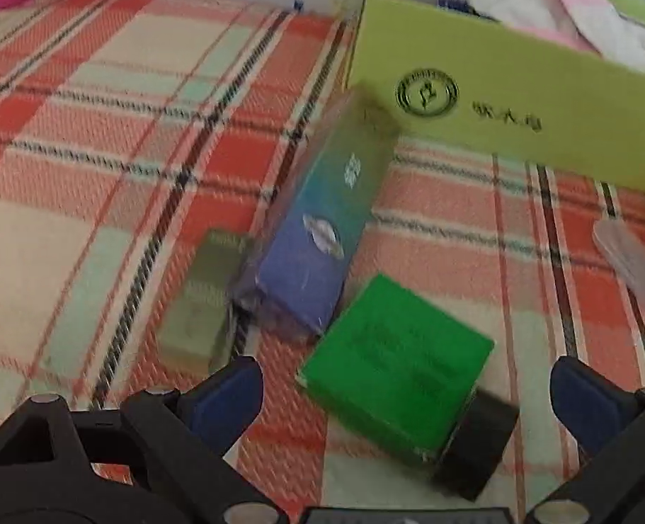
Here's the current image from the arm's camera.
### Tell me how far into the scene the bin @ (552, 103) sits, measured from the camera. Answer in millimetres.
278 millimetres

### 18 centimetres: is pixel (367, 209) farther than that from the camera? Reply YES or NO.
YES

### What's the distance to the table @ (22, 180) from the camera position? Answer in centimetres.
25 centimetres

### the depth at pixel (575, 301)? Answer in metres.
0.26 metres

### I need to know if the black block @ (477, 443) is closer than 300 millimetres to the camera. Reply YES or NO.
YES

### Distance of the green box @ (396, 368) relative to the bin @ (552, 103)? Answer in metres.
0.19 metres

